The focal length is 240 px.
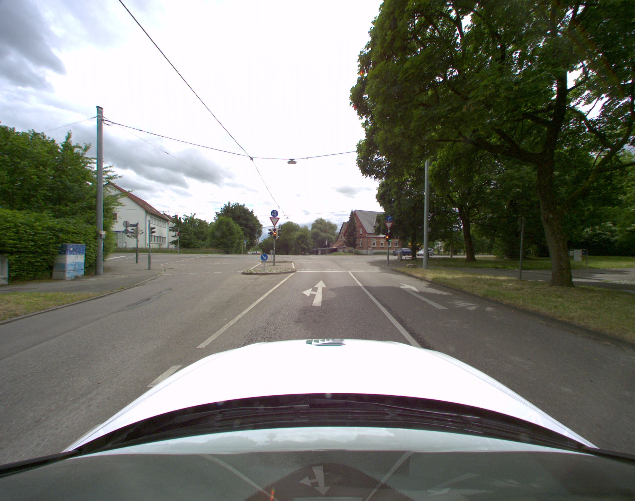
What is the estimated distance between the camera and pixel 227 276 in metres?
12.6

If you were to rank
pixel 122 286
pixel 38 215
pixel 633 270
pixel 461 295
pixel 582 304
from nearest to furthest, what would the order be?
pixel 582 304
pixel 461 295
pixel 122 286
pixel 38 215
pixel 633 270

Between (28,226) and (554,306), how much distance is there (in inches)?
698

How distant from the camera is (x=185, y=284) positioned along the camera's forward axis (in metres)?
9.93

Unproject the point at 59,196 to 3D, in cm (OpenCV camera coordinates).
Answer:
(-1329, -262, 1202)

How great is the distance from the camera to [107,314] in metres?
5.54

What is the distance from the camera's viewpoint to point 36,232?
31.6 feet

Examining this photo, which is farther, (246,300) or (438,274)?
(438,274)

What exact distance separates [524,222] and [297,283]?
33.1 feet

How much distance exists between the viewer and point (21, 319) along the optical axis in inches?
203

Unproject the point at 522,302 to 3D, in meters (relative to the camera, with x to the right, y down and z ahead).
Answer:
(5.13, 1.36, 6.06)

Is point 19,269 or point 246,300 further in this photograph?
point 19,269

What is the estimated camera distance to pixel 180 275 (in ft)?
43.8

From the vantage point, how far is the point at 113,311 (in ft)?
19.1

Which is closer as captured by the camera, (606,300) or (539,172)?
(606,300)

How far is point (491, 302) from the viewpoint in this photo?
6.82 m

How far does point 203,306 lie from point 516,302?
817 centimetres

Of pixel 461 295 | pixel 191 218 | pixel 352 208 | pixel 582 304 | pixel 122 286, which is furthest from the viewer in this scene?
pixel 352 208

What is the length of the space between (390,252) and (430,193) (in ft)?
123

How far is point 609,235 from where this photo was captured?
35089 mm

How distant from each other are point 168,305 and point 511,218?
87.9 feet

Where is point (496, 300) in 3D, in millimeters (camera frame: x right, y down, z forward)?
(4973, 1444, 6764)

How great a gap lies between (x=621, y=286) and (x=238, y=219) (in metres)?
66.8
